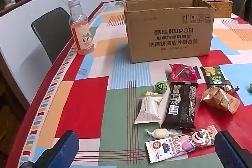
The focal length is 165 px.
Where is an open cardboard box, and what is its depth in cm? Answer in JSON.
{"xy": [168, 31], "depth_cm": 39.9}
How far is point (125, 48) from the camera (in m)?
0.532
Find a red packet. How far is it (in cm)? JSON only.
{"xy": [184, 72], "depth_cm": 37.9}
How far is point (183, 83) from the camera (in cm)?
35.8
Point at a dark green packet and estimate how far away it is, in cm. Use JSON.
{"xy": [213, 75], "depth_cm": 37.4}
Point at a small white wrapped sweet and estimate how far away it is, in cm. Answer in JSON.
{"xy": [160, 132], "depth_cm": 27.2}
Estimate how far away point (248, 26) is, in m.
0.652
